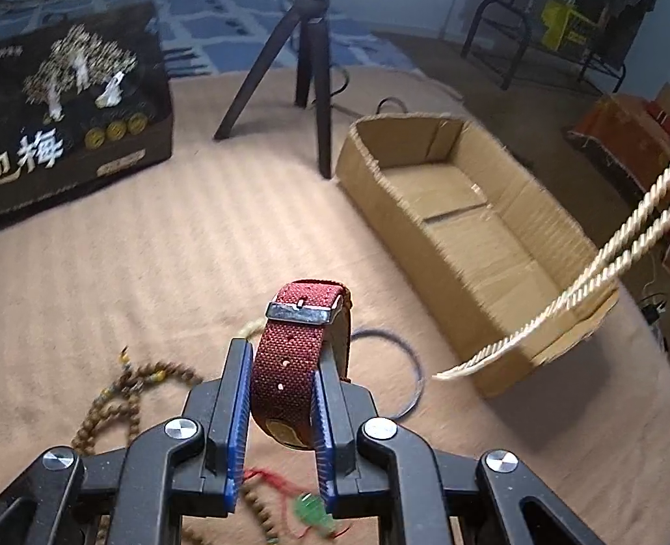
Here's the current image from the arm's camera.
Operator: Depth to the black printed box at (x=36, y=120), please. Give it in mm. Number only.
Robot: 232
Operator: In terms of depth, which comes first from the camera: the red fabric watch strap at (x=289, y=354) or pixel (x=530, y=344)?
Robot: red fabric watch strap at (x=289, y=354)
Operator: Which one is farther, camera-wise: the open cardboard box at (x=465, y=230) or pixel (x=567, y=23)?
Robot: pixel (x=567, y=23)
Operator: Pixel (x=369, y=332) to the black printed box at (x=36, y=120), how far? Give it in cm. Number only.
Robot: 30.9
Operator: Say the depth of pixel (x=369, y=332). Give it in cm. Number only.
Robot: 29.1
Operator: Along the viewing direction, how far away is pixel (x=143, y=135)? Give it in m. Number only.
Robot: 0.306
